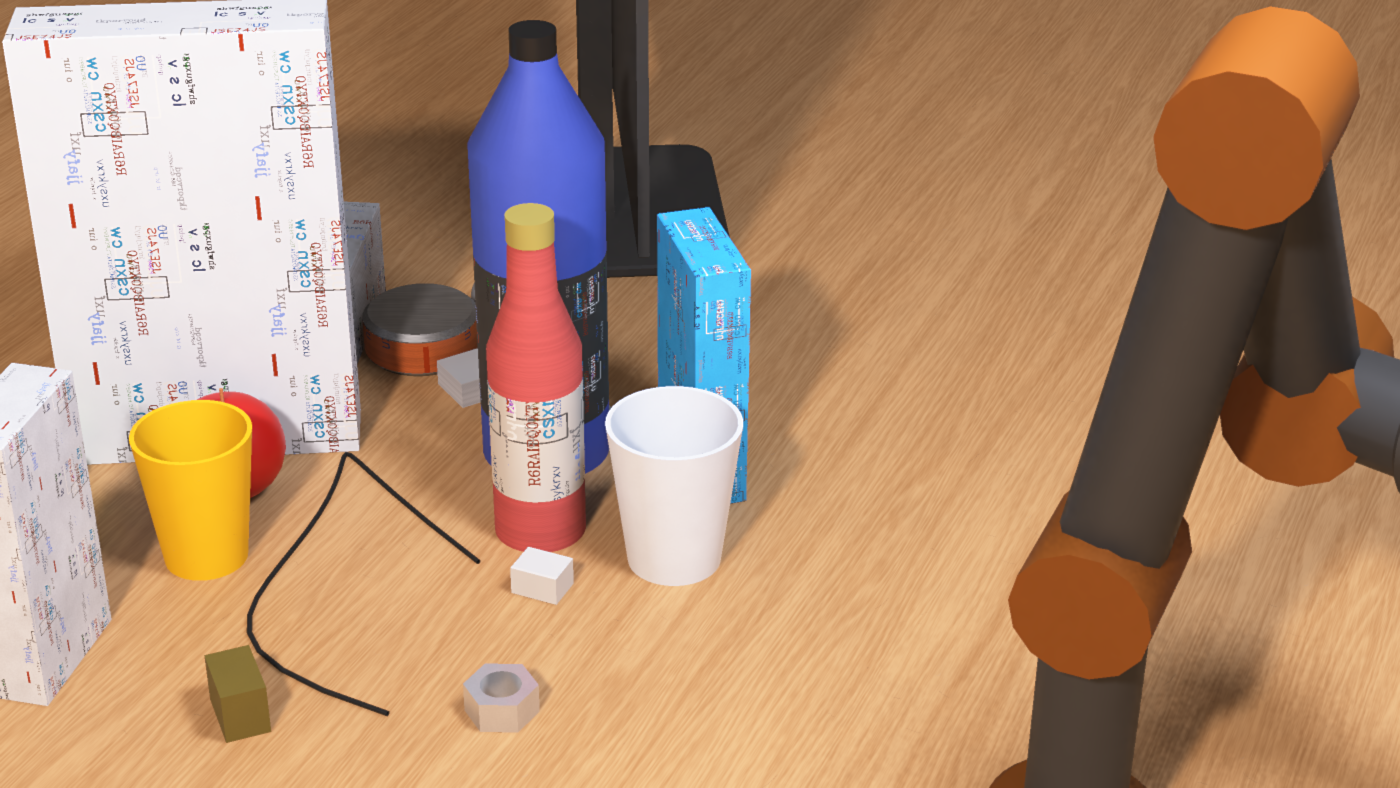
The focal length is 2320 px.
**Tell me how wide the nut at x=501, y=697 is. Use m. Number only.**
0.04

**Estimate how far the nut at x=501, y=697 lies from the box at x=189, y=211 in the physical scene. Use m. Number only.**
0.38

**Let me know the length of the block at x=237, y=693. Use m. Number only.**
0.05

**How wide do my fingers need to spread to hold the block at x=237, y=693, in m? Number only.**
0.03

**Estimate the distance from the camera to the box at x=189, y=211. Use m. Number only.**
1.50

